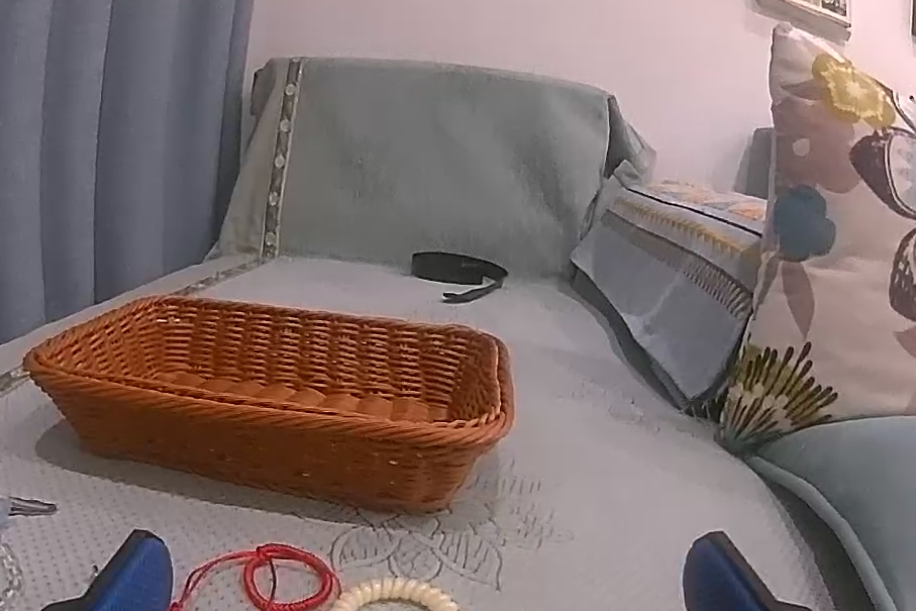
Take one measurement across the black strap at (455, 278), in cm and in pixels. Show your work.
Physical size: about 16.8 cm
Edge pixels: (411, 273), (501, 284)
Size in the image = sqrt((501 - 411)^2 + (284 - 273)^2) = 91 px
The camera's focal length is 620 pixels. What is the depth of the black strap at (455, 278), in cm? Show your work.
Distance from the camera = focal length * physical size / size in the image = 620 * 16.8 / 91 = 114.5 cm
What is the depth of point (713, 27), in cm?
126.4
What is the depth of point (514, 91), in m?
1.22
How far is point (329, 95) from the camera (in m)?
1.24
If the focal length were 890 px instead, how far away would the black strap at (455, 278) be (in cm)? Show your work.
Distance from the camera = focal length * physical size / size in the image = 890 * 16.8 / 91 = 164.3 cm
